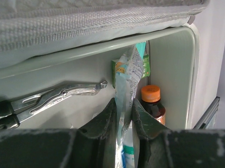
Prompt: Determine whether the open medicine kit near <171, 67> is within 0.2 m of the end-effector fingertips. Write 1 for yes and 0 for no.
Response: 1

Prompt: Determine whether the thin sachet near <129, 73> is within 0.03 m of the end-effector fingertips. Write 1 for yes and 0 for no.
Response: 0

